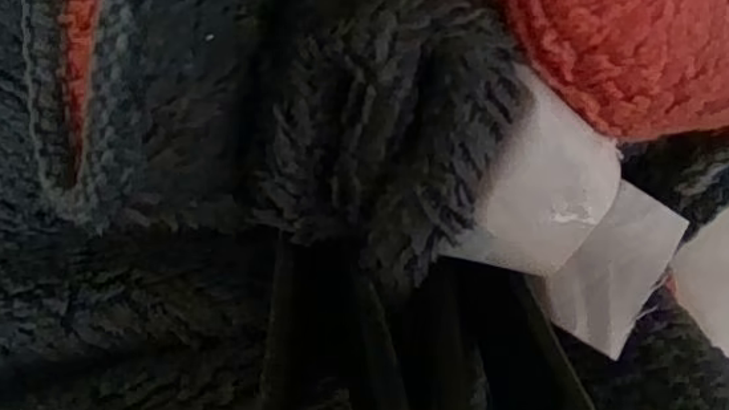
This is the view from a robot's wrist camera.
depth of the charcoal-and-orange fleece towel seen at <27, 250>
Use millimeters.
134 mm
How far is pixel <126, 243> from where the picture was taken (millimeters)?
130 mm
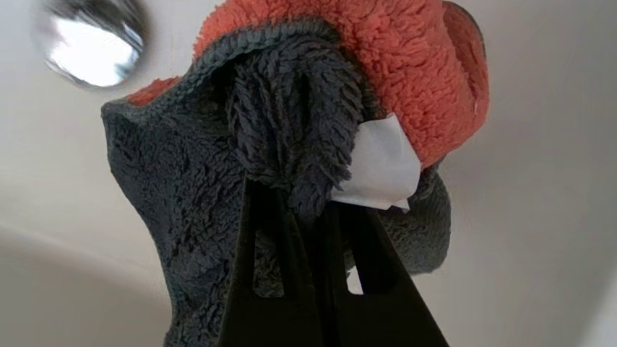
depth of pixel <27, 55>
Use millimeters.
322 mm
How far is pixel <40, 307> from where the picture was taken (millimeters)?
322 mm
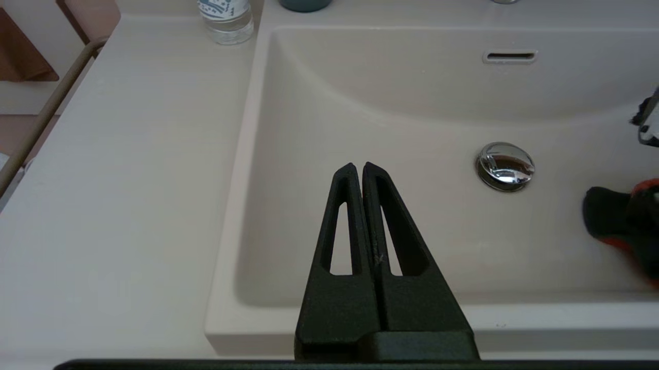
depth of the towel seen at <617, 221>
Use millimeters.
379 mm
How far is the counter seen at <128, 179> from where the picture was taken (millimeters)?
368 mm
